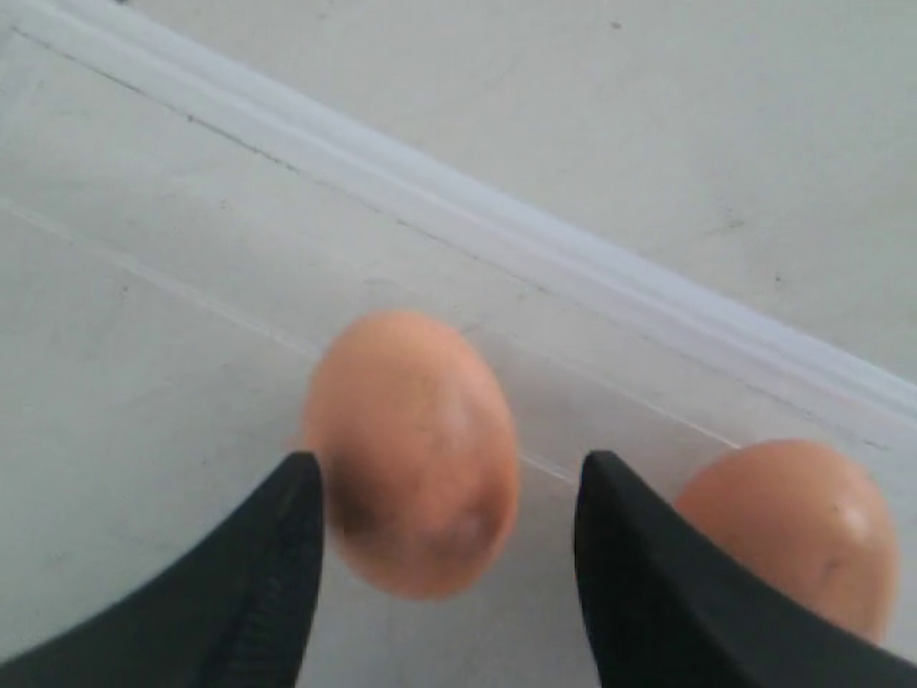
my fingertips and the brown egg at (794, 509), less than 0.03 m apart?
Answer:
Nope.
